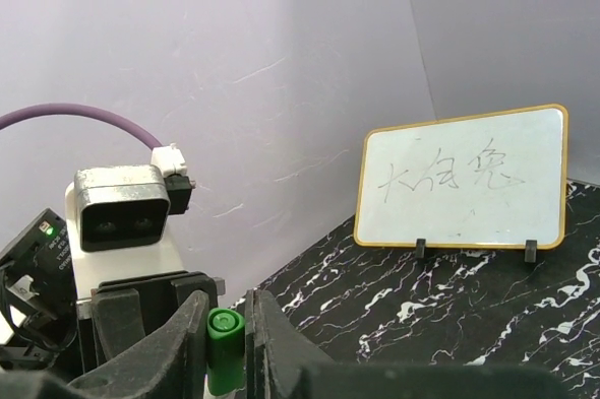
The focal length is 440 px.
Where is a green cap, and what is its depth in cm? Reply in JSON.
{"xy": [226, 324], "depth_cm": 12.8}
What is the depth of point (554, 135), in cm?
60.2
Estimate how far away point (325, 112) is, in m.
0.786
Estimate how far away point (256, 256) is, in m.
0.836
